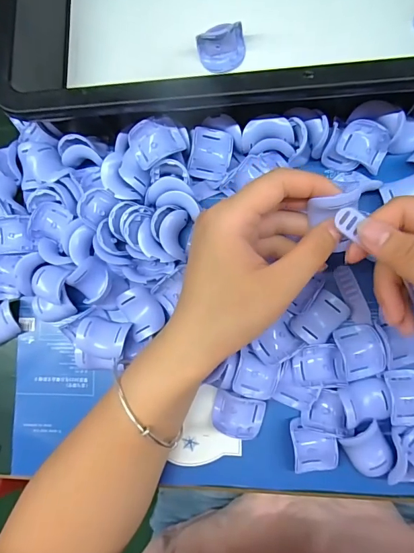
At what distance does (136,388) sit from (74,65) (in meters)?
0.280

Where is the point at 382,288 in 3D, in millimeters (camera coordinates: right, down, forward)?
(101, 7, 229)

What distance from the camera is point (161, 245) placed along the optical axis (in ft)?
0.965

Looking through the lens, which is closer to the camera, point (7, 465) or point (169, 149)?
point (169, 149)

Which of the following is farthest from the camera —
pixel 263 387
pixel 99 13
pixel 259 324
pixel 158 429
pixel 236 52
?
pixel 99 13

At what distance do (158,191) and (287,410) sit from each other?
190 mm

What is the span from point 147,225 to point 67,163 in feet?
0.302

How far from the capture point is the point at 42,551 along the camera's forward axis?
0.810 ft

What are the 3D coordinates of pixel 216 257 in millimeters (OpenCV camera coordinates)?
(5, -10, 214)

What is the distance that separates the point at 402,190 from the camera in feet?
0.957

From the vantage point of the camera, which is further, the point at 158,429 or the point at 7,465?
the point at 7,465

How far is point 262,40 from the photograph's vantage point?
0.331 metres

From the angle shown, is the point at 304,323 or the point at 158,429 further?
the point at 304,323

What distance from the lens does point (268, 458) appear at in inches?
11.90

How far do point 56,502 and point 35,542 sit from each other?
0.025 m

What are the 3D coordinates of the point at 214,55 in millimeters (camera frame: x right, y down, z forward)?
(6, -178, 321)

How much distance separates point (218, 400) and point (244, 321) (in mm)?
113

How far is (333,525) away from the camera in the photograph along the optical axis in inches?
13.75

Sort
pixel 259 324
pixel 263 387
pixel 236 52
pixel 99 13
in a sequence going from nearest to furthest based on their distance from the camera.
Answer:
pixel 259 324
pixel 263 387
pixel 236 52
pixel 99 13

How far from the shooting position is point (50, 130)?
1.049ft

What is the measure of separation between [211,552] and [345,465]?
0.517 feet

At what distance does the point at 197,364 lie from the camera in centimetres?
22.5

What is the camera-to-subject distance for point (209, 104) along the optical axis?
26.0 centimetres
